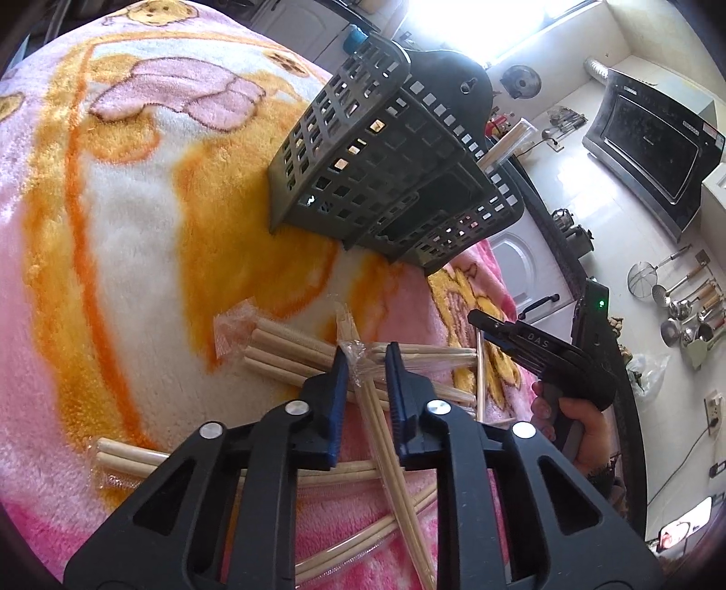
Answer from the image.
I need the actual distance from the spot at pixel column 216, row 122 to the spot at pixel column 190, row 292, not the on-screen one. Report lengths in centimeters. Tell me briefly.
Around 14.2 cm.
How far does the camera sit from the grey slotted utensil basket at column 363, row 181 (centimeters)? Tell me briefly.
Approximately 14.7 cm.
Tell me which of the spot at pixel column 363, row 194 and the spot at pixel column 586, row 336 is more distant from the lens. Tell me briefly.
The spot at pixel column 586, row 336 is the more distant one.
